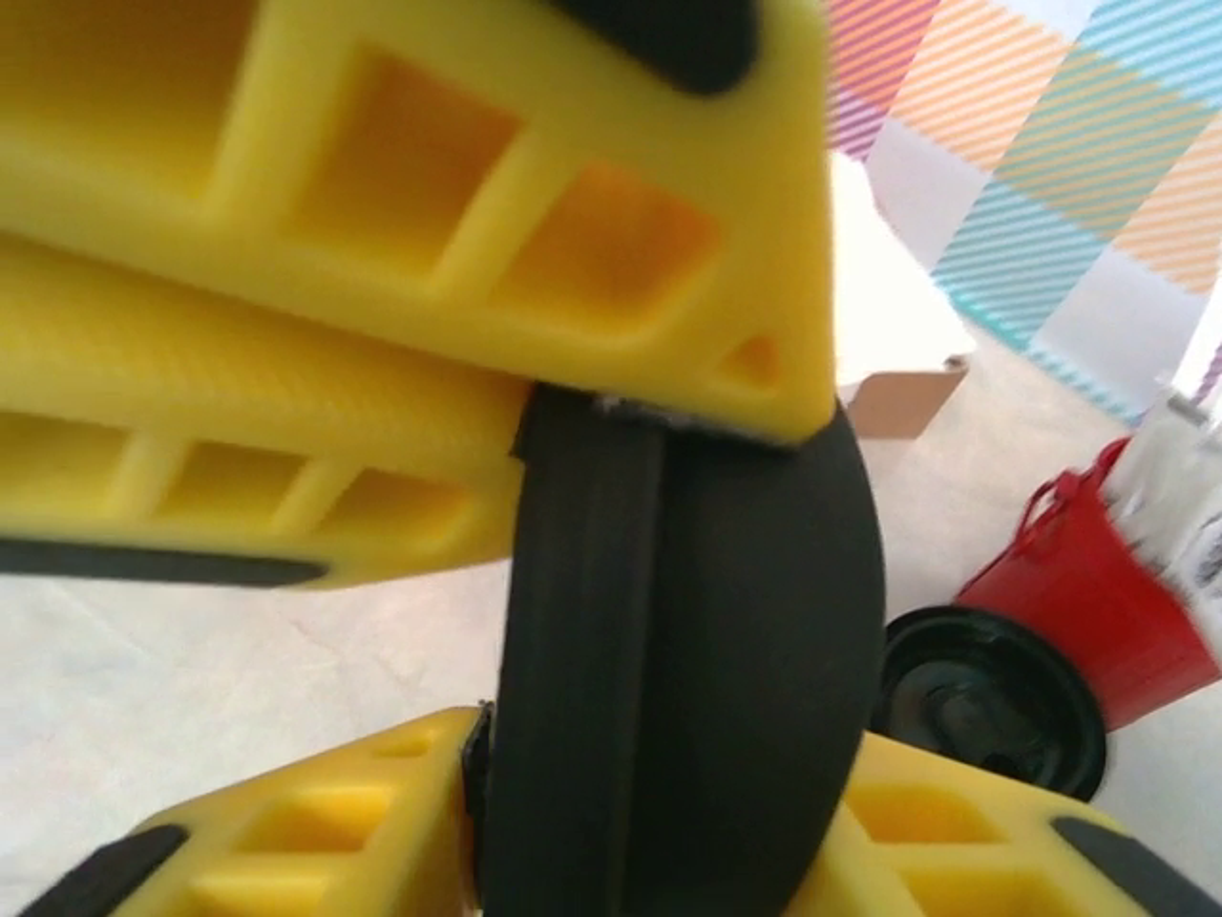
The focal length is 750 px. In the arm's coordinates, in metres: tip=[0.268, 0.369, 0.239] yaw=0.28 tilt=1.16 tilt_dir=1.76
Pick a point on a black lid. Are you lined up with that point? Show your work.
Black lid: pixel (707, 575)
Where the gripper would land if lowered straight down: (614, 744)
Offset right in the image ≈ 0.000 m
Offset up in the image ≈ 0.000 m
Image right, in the arm's axes = (cos(yaw), sin(yaw)) = (cos(0.28), sin(0.28)) = (0.961, 0.276)
Image up, in the arm's axes = (-sin(yaw), cos(yaw)) = (-0.276, 0.961)
Move = offset right * image right + offset up * image up = 0.000 * (0.961, 0.276) + 0.000 * (-0.276, 0.961) = (0.000, 0.000) m
Goal = tip + move = (0.268, 0.369) + (0.000, 0.000) = (0.268, 0.369) m
Distance to move = sqrt(0.000^2 + 0.000^2) = 0.000 m
Lined up (within 0.02 m)? 0.000 < 0.02, so yes
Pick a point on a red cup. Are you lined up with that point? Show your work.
Red cup: pixel (1098, 583)
Where the gripper would land if lowered straight down: (614, 744)
Offset right in the image ≈ 0.215 m
Offset up in the image ≈ 0.113 m
Image right, in the arm's axes = (cos(yaw), sin(yaw)) = (cos(0.28), sin(0.28)) = (0.961, 0.276)
Image up, in the arm's axes = (-sin(yaw), cos(yaw)) = (-0.276, 0.961)
Move = offset right * image right + offset up * image up = 0.215 * (0.961, 0.276) + 0.113 * (-0.276, 0.961) = (0.175, 0.168) m
Goal = tip + move = (0.268, 0.369) + (0.175, 0.168) = (0.443, 0.537) m
Distance to move = sqrt(0.175^2 + 0.168^2) = 0.243 m
Lined up (within 0.02 m)? 0.243 >= 0.02, so no
